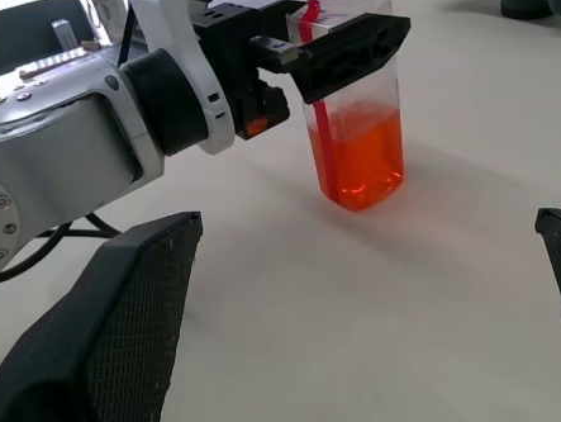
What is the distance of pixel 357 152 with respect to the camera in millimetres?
303

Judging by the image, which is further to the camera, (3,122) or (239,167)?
(239,167)

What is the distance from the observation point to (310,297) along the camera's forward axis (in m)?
0.284

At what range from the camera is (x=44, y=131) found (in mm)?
202

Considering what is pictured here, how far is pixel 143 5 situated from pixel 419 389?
0.205 meters

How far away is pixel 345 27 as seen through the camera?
8.98 inches

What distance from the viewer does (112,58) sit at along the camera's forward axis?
232 mm

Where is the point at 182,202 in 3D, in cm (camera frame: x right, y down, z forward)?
(-7.2, -0.7, 38.1)

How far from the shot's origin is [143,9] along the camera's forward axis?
0.680 ft

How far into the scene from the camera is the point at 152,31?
213 millimetres

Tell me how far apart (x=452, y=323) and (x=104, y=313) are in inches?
8.56

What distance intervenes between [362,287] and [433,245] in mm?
52

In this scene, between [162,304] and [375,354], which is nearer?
[162,304]

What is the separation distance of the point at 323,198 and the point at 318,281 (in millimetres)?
77

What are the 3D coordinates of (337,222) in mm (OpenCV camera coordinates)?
(38, 7, 328)

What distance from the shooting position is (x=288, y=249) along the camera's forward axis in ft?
1.044

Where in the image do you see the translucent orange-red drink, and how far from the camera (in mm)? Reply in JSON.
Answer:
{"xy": [357, 160], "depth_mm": 306}

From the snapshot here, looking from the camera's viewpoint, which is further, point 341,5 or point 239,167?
point 239,167
